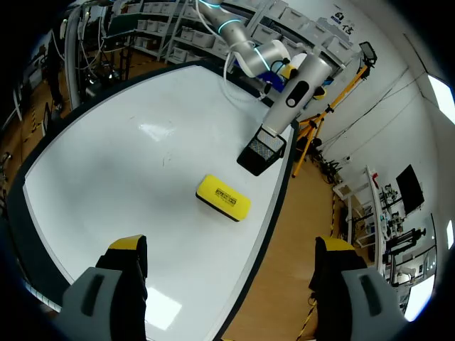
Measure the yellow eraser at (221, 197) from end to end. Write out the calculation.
Actual size: about 11.0 cm
Endpoints: (201, 184), (246, 213)
Apparent size = sqrt((246 - 201)^2 + (213 - 184)^2) = 54 px
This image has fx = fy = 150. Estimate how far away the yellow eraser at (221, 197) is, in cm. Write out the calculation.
Distance from the camera = focal length * actual size / apparent size = 150 * 11.0 / 54 = 30.6 cm
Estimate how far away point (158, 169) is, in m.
0.286
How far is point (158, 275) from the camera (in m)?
0.189
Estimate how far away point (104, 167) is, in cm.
23.0
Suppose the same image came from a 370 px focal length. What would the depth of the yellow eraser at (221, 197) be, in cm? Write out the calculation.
Distance from the camera = focal length * actual size / apparent size = 370 * 11.0 / 54 = 75.4 cm
